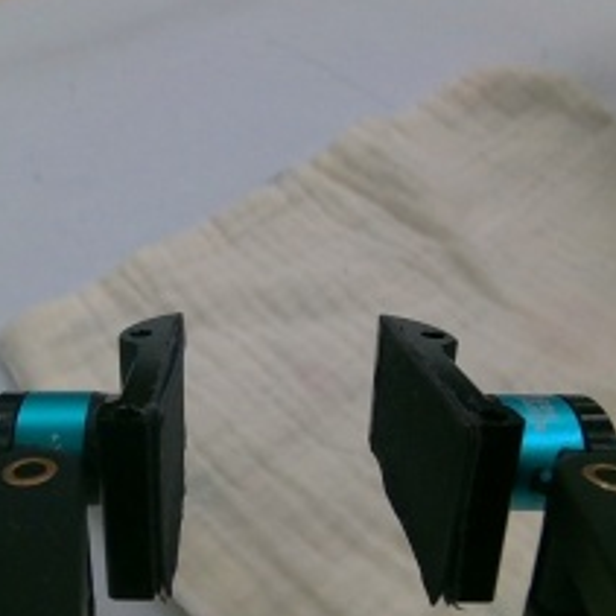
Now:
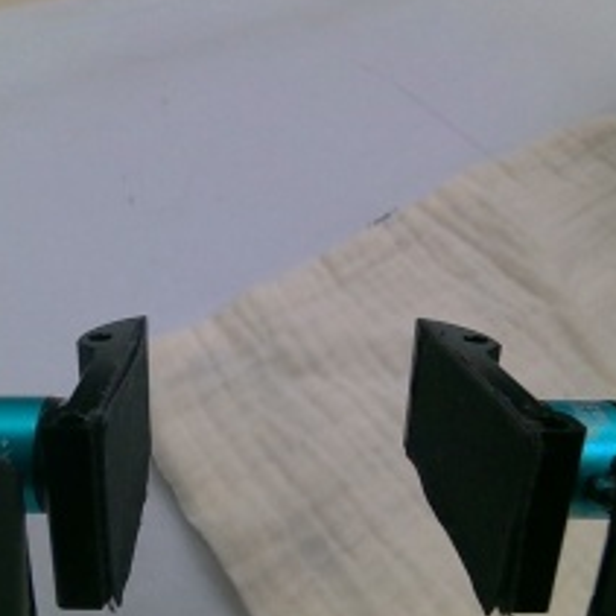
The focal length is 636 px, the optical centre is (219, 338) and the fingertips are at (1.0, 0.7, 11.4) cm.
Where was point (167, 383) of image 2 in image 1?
[49, 345]
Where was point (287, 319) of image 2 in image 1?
[173, 277]
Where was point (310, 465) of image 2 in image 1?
[195, 408]
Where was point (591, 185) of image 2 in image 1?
[486, 134]
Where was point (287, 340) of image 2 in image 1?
[172, 296]
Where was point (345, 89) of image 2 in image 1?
[240, 65]
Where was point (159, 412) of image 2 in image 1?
[38, 371]
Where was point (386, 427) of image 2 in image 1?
[276, 369]
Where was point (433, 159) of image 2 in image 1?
[327, 121]
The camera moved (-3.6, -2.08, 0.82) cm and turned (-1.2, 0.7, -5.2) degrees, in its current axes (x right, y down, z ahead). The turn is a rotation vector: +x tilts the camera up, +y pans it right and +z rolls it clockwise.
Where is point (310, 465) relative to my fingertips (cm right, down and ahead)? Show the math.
Same point in image 1: (195, 408)
Lens distortion: small
Without the rotation = (195, 408) rotated by (1.2, -0.7, 5.2) degrees = (182, 392)
Parallax in x = 182 - 310 = -128 px
Pixels from centre = 182 - 219 = -37 px
Depth = (focal length × move right - pixels from centre × move ahead) / parallax = (636 × (-3.6) - (-37) × 0.82) / (-128) = (-2289.6 - (-30.34)) / (-128) = -2259.26 / (-128) = 17.7 cm
Right of the camera = (x - centre x) × depth / focal length = (310 - 219) × 17.7 / 636 = 2.5 cm
Down from the camera = (y - centre y) × depth / focal length = (465 - 338) × 17.7 / 636 = 3.5 cm
From the fingertips = (right, down, depth) - fingertips = (2.5, 3.5, 17.7) - (1.0, 0.7, 11.4) = (1.5, 2.8, 6.3) cm
Would closing now pinch that exact spot? no
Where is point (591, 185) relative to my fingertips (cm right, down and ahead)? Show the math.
Same point in image 1: (486, 134)
Lens distortion: small
Without the rotation = (486, 134) rotated by (1.2, -0.7, 5.2) degrees = (497, 145)
Parallax in x = 497 - 591 = -94 px
Pixels from centre = 497 - 219 = 278 px
Depth = (focal length × move right - pixels from centre × move ahead) / parallax = (636 × (-3.6) - 278 × 0.82) / (-94) = (-2289.6 - 227.96) / (-94) = -2517.56 / (-94) = 26.8 cm
Right of the camera = (x - centre x) × depth / focal length = (591 - 219) × 26.8 / 636 = 15.7 cm
Down from the camera = (y - centre y) × depth / focal length = (185 - 338) × 26.8 / 636 = -6.4 cm
From the fingertips = (right, down, depth) - fingertips = (15.7, -6.4, 26.8) - (1.0, 0.7, 11.4) = (14.7, -7.1, 15.4) cm
Would closing now pinch that exact spot? no
